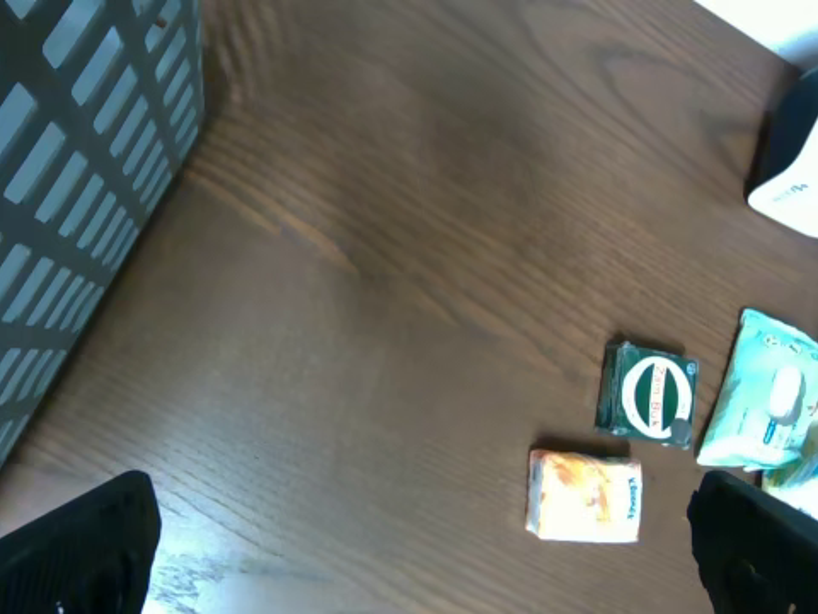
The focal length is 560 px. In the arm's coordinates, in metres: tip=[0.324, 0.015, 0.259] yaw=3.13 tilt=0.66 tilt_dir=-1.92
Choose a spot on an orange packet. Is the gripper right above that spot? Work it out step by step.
Orange packet: pixel (587, 497)
Where the gripper would land: (312, 428)
Offset right in the image ~ 0.172 m
Offset up in the image ~ -0.042 m
Image right, in the arm's axes = (cos(yaw), sin(yaw)) = (cos(3.13), sin(3.13)) = (-1.000, 0.012)
Image up, in the arm's axes = (-sin(yaw), cos(yaw)) = (-0.012, -1.000)
Move = offset right * image right + offset up * image up = 0.172 * (-1.000, 0.012) + (-0.042) * (-0.012, -1.000) = (-0.171, 0.044) m
Goal = tip + move = (0.324, 0.015) + (-0.171, 0.044) = (0.153, 0.059) m
Distance to move = sqrt((-0.171)**2 + 0.044**2) = 0.177 m
Lined up (within 0.02 m)? 0.177 >= 0.02, so no
